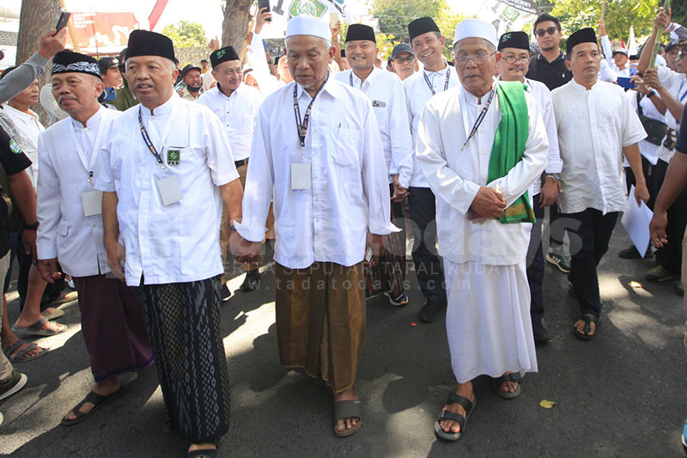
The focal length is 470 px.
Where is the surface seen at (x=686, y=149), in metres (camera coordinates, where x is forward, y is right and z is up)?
(2.22, 1.64, 0.38)

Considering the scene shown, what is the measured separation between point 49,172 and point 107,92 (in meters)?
2.91

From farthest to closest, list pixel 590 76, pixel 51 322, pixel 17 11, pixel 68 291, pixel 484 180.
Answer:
pixel 17 11
pixel 68 291
pixel 51 322
pixel 590 76
pixel 484 180

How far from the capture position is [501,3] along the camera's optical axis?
27.0 feet

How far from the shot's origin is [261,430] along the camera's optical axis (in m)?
2.76

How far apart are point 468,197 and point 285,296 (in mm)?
1252

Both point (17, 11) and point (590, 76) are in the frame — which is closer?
point (590, 76)

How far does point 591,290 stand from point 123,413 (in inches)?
135

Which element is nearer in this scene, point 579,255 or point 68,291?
point 579,255

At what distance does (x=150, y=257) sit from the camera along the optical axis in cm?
242

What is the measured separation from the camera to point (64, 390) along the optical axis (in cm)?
331

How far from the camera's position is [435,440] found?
2.60 metres

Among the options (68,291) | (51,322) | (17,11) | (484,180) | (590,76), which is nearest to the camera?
(484,180)

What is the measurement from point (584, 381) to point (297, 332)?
1.88 metres

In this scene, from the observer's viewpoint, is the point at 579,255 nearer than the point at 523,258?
No

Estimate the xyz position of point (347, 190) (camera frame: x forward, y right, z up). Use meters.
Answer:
(2.70, 0.02, 0.22)

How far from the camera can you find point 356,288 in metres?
2.83

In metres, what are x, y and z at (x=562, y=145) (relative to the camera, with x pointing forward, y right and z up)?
(3.61, 1.70, 0.65)

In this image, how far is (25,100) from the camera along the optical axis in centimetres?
425

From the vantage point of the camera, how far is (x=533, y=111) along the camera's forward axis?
2689mm

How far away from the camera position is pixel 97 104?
9.77 feet

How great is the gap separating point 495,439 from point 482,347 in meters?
0.51

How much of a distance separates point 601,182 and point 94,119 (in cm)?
353
